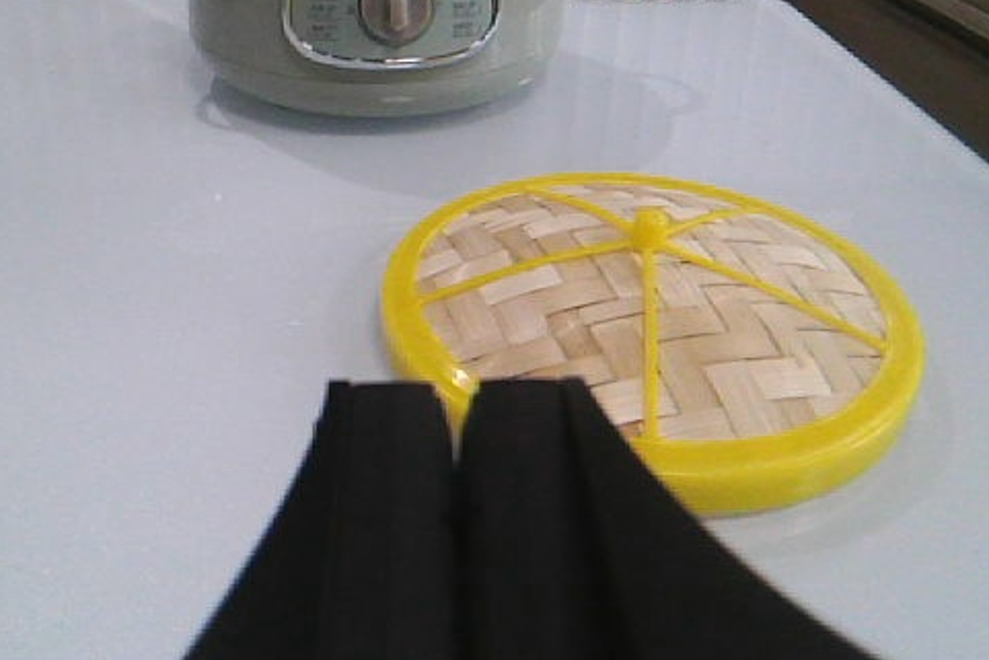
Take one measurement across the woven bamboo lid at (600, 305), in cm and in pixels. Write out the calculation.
Actual span ≈ 21.2 cm
Opposite edges: (410, 234), (900, 419)
Span in pixels = sqrt((900 - 410)^2 + (419 - 234)^2) = 524 px
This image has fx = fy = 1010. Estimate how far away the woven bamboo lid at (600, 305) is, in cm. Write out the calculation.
Distance = focal length * actual span / span in pixels = 1010 * 21.2 / 524 = 40.9 cm
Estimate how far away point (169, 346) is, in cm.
41.7
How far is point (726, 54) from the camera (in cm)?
75.3
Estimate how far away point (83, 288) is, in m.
0.45
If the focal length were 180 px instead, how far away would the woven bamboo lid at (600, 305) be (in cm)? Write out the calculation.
Distance = focal length * actual span / span in pixels = 180 * 21.2 / 524 = 7.3 cm
